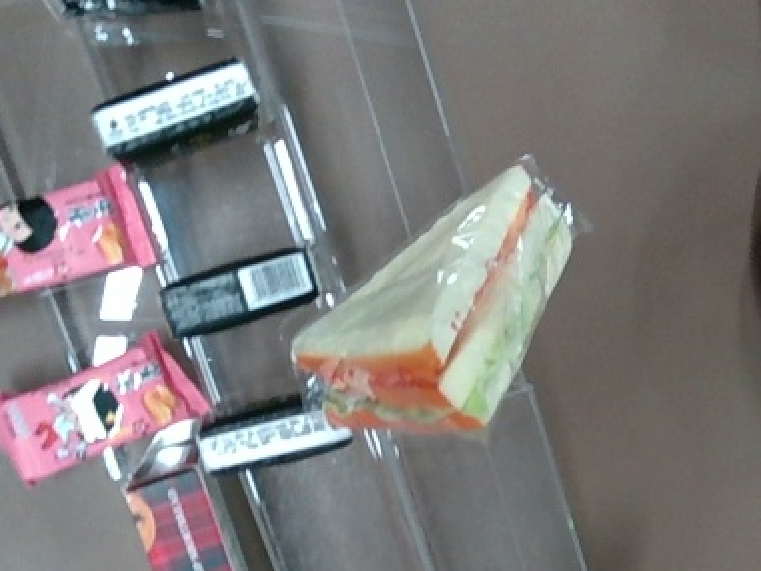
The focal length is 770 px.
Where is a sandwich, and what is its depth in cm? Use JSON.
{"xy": [422, 350], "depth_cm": 26.5}
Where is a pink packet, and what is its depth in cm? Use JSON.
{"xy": [80, 230], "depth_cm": 42.8}
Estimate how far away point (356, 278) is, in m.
0.518
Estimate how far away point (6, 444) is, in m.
0.438
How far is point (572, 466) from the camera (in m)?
0.557
